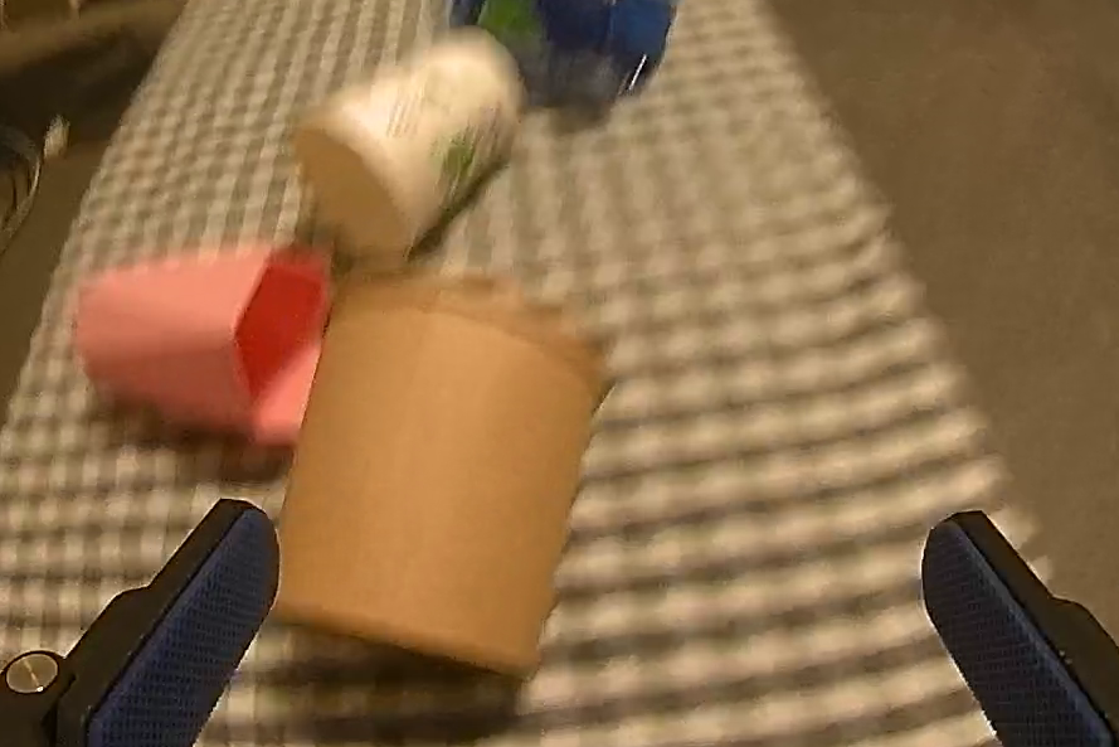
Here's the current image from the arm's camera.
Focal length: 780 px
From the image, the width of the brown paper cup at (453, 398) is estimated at 7 centimetres.
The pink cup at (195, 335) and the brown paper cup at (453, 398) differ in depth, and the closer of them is the brown paper cup.
